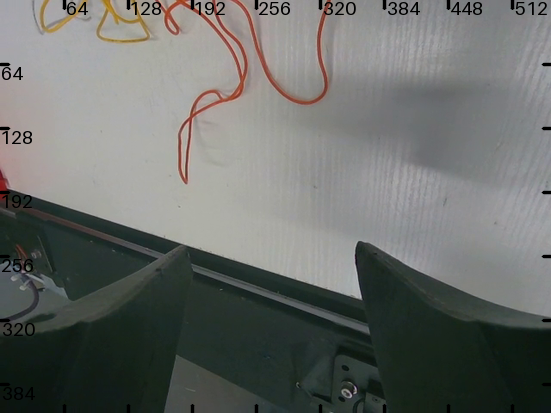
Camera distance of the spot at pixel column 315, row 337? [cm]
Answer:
approx. 28.3 centimetres
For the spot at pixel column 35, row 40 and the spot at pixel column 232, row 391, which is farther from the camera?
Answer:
the spot at pixel column 232, row 391
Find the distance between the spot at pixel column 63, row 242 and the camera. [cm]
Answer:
approx. 42.9 centimetres
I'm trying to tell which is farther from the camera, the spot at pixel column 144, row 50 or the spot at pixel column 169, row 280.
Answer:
the spot at pixel column 144, row 50
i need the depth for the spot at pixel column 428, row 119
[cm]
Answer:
approx. 17.8 centimetres
